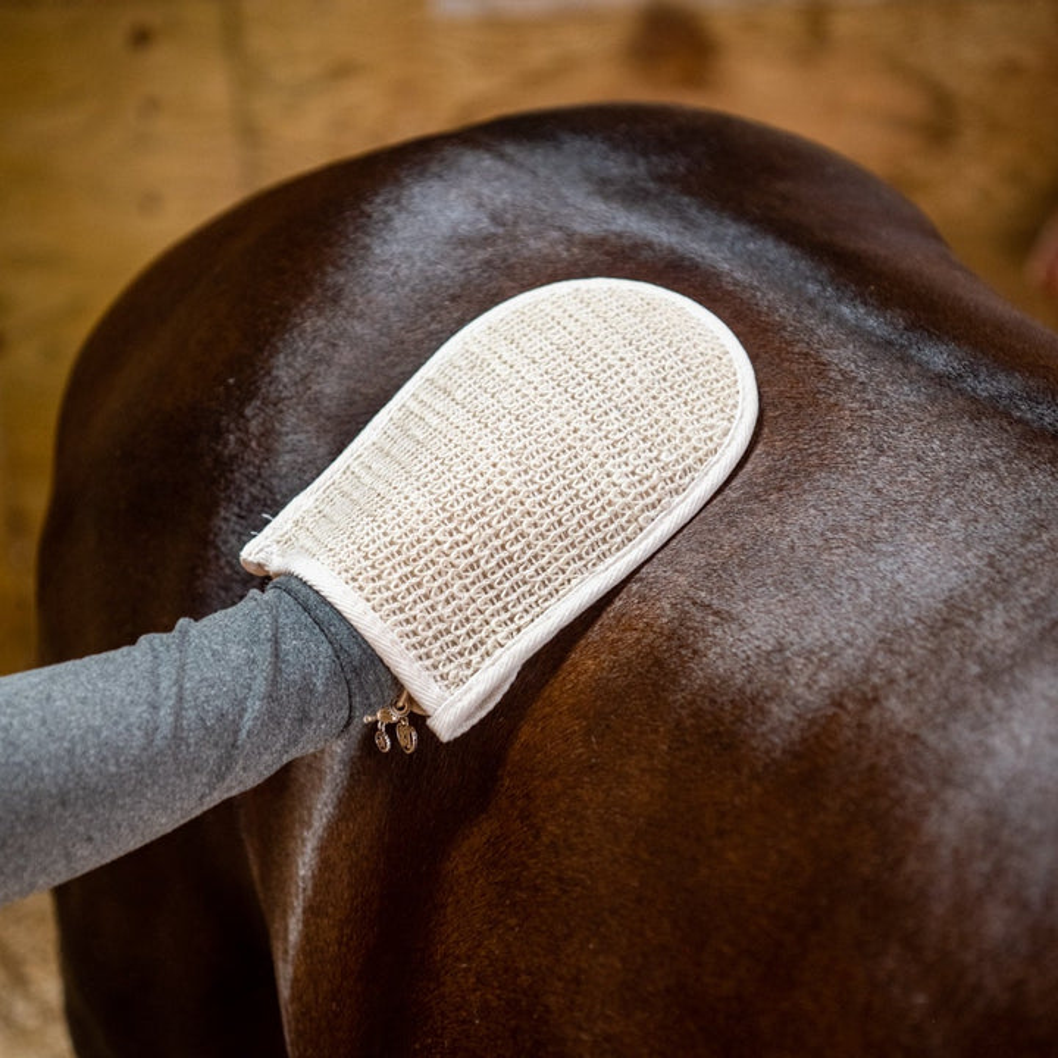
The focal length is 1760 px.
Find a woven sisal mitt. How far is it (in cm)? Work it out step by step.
Position in the image: (519, 482)
Edge pixels: (347, 619), (717, 319)
Span in pixels = √((717 - 347)² + (619 - 319)²) = 476 px
Real span ≈ 21.5 cm
Distance from the camera = focal length · real span / span in pixels = 1760 · 21.5 / 476 = 79.5 cm
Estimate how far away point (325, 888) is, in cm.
88.1
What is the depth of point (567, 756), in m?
0.781
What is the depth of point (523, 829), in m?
0.787
